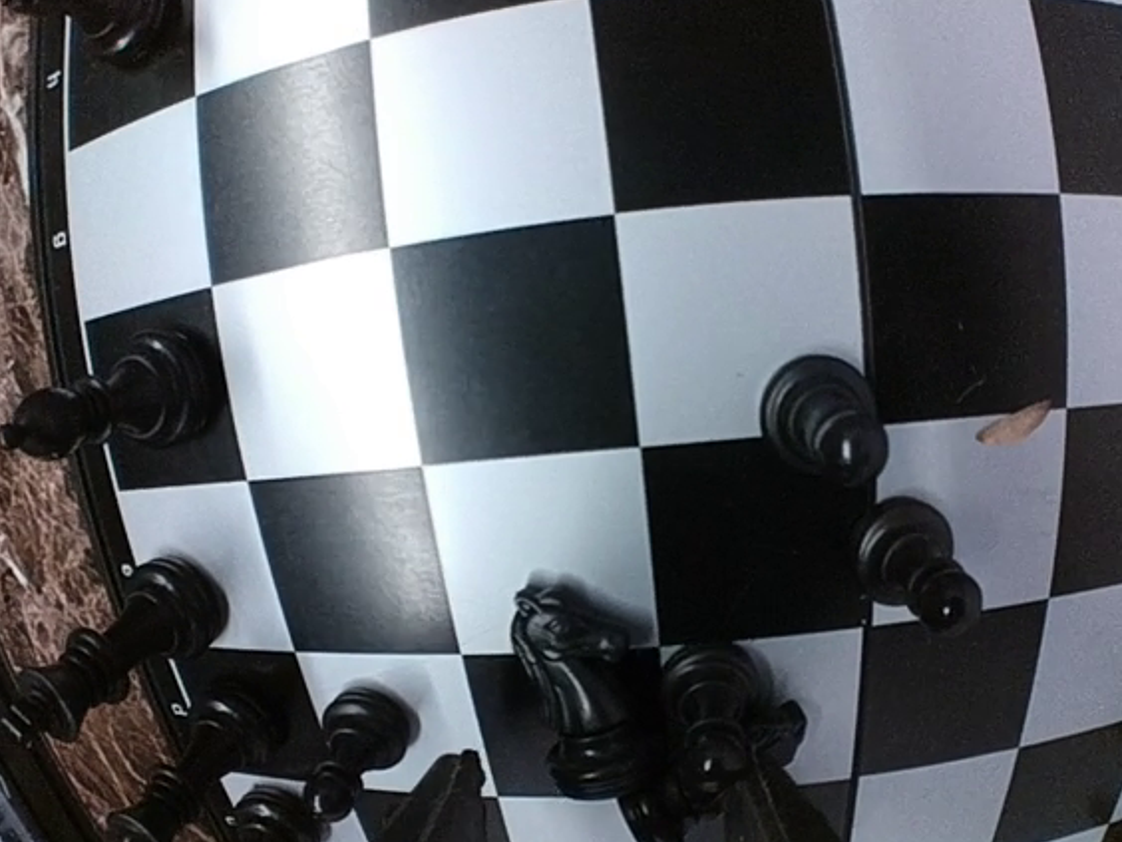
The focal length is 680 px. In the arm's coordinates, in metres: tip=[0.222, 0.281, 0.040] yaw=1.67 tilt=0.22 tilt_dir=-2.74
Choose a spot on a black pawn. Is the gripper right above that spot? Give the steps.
Black pawn: at (902, 542)
Spot straight below the gripper: (604, 785)
Gap right in the image ≈ 0.040 m
Gap up in the image ≈ 0.038 m
Image right, in the arm's axes = (cos(yaw), sin(yaw)) = (cos(1.67), sin(1.67)) = (-0.099, 0.995)
Image up, in the arm's axes = (-sin(yaw), cos(yaw)) = (-0.995, -0.099)
Move = gap right · image right + gap up · image up = 0.040 · (-0.099, 0.995) + 0.038 · (-0.995, -0.099) = (-0.042, 0.036) m
Goal = tip + move = (0.222, 0.281) + (-0.042, 0.036) = (0.180, 0.317) m
Distance to move = √((-0.042)² + 0.036²) = 0.055 m
Lined up (within 0.02 m)? 0.055 ≥ 0.02, so no
